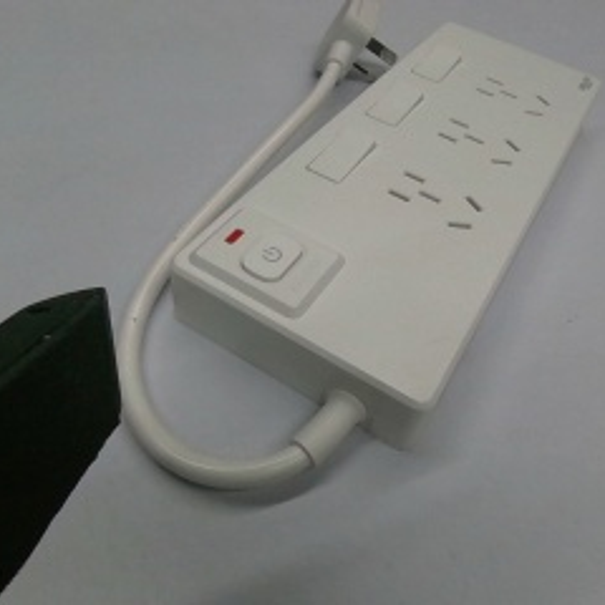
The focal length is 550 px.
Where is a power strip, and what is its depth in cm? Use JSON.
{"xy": [336, 278], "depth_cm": 16.3}
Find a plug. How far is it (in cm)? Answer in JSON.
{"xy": [351, 31], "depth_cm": 25.3}
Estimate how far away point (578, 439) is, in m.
0.167
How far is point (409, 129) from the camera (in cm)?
21.6
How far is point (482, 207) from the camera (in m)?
0.192
